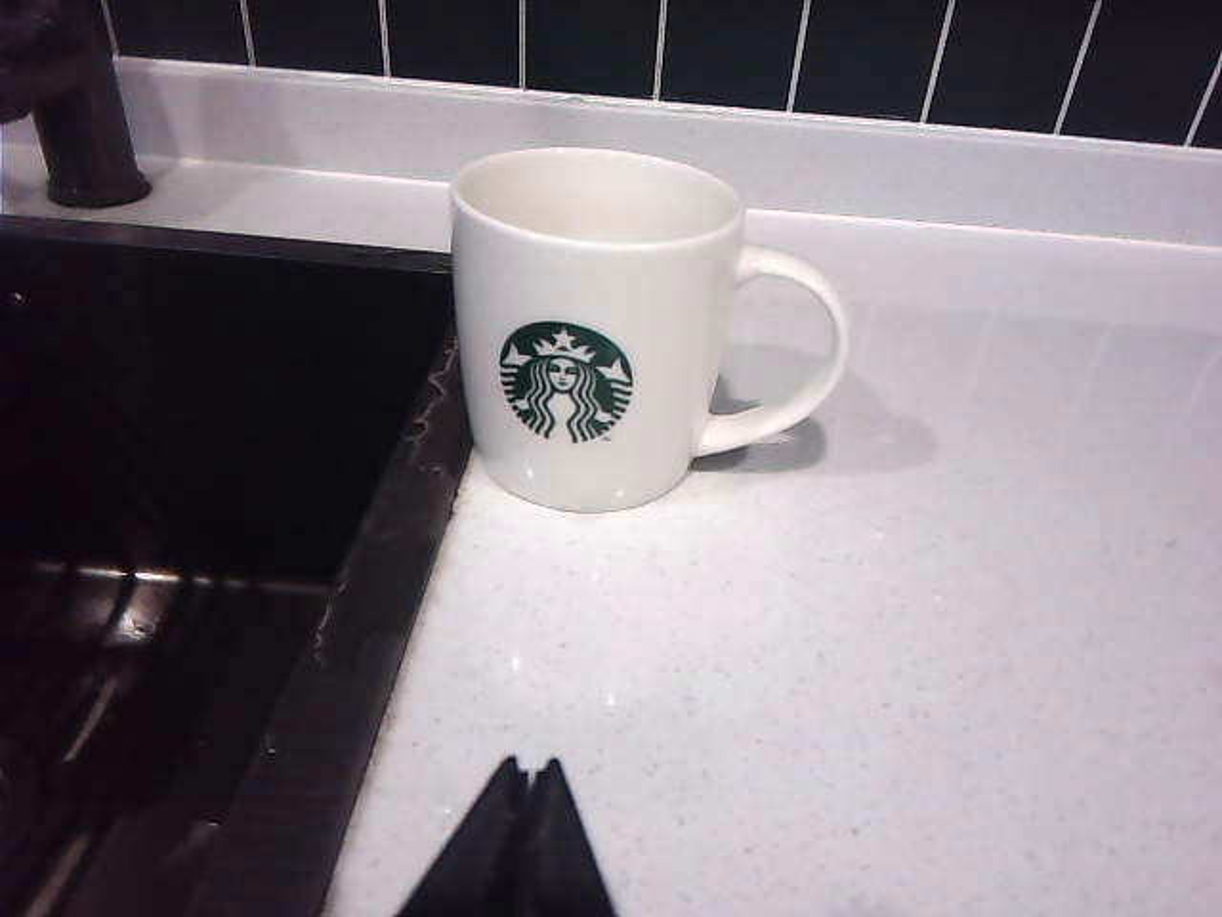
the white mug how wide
~116 millimeters
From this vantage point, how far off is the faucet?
~405 millimeters
